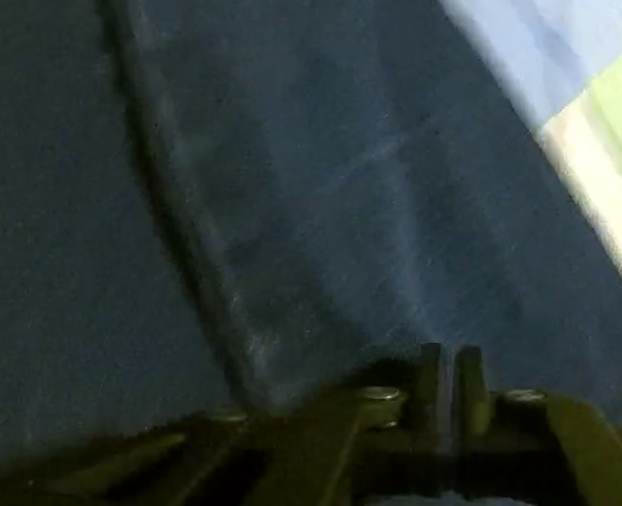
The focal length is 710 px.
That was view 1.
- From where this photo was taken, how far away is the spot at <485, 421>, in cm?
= 10.6
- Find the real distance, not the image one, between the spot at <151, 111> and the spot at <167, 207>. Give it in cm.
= 2.1
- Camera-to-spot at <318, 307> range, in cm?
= 15.8
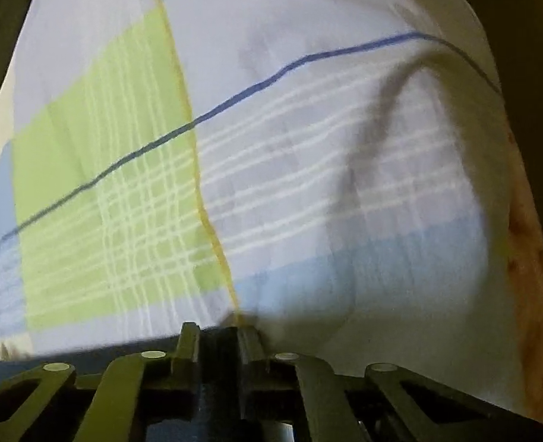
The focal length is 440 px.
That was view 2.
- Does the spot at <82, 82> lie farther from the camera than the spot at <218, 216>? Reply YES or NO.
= YES
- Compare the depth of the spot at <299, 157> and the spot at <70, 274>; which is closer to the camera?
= spot at <299, 157>
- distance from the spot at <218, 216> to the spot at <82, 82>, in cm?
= 12.9
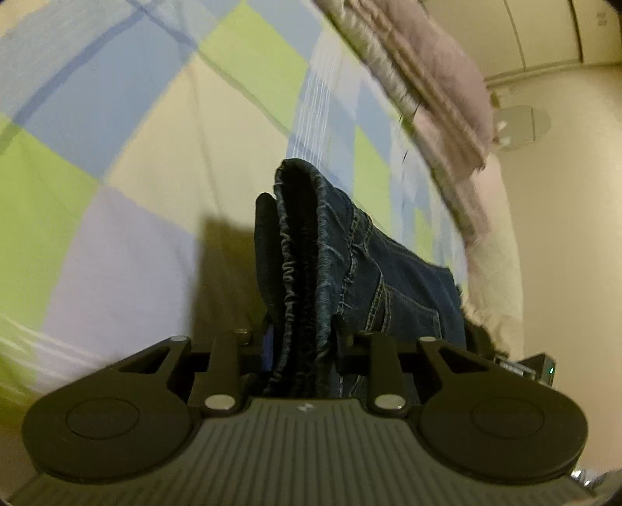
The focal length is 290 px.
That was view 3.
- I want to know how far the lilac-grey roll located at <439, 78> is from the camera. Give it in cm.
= 61.2
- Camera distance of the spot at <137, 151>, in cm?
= 15.5
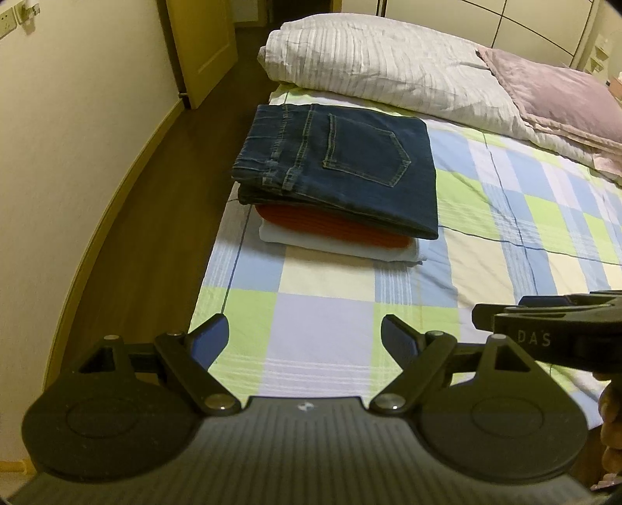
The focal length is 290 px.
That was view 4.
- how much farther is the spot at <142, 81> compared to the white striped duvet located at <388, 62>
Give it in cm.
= 46.5
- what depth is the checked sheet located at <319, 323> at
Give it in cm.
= 42.6
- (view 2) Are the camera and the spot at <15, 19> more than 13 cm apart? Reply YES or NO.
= YES
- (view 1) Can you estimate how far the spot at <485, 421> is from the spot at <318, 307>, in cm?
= 5.9
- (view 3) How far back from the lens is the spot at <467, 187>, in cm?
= 94.9
